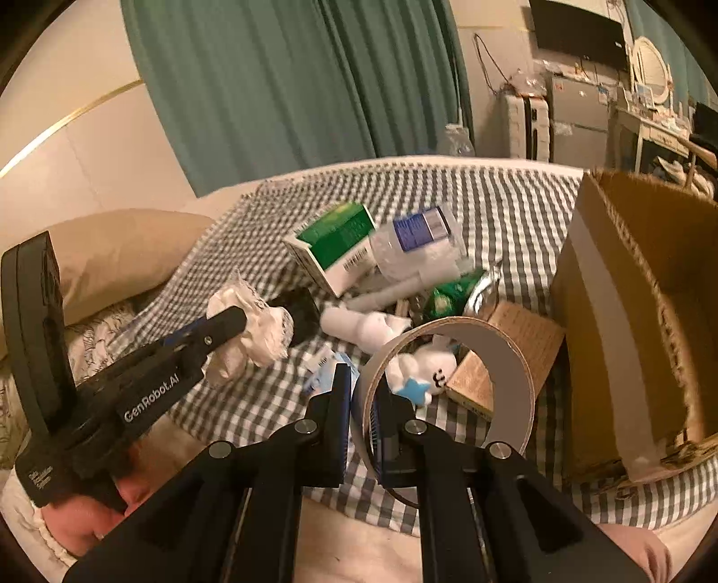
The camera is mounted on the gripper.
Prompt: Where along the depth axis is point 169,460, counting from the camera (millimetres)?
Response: ~231 mm

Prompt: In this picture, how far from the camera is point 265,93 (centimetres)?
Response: ~105.4 cm

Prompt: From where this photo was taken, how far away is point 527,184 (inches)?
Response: ~15.4 in

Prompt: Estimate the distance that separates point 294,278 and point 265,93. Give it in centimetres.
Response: ~127.6 cm

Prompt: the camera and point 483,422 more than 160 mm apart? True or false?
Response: true

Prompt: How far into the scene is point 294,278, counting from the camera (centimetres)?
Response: ~39.5 cm

